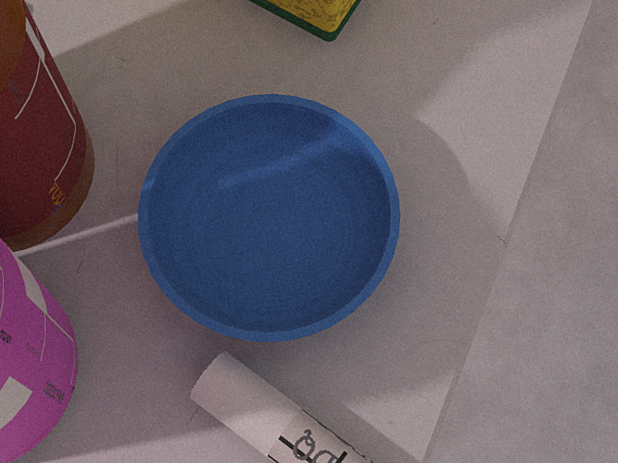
Operator: Estimate how far pixel (x=581, y=88) lies from pixel (x=590, y=456) in the physical scene. In mm, please. Reply in plain English.
Robot: Pixel (x=581, y=88) lies at a distance from pixel (x=590, y=456) of about 482 millimetres.
Operator: Is pixel (x=581, y=88) nearer the camera than pixel (x=165, y=5) is? Write 1 for yes and 0 for no.
Robot: 0
Operator: Distance of the bowl @ (x=269, y=217) from the lens, in mm? Reply in plain English.
Robot: The bowl @ (x=269, y=217) appears at a camera distance of 349 millimetres.
Operator: What is the distance between the bowl @ (x=269, y=217) and the battery @ (x=267, y=416), measured point to point, in mm? Reply in plain English.
Robot: In the real scene, the bowl @ (x=269, y=217) and the battery @ (x=267, y=416) are separated by 70 millimetres, point to point.
Operator: Is pixel (x=597, y=434) set back farther from the camera than pixel (x=278, y=127)? Write 1 for yes and 0 for no.
Robot: 1
Operator: Measure the straight-line distance from pixel (x=597, y=434) to pixel (x=278, y=127). In mm, please. Reply in plain English.
Robot: The real-world distance between pixel (x=597, y=434) and pixel (x=278, y=127) is approximately 998 millimetres.
Operator: Looking at this photo, what's the depth of pixel (x=353, y=451), in mm? Reply in plain English.
Robot: Along the camera's viewing axis, pixel (x=353, y=451) is 315 millimetres out.
